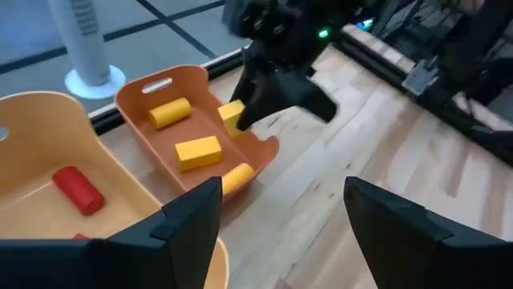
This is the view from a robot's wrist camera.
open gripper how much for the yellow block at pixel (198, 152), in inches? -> 1.5
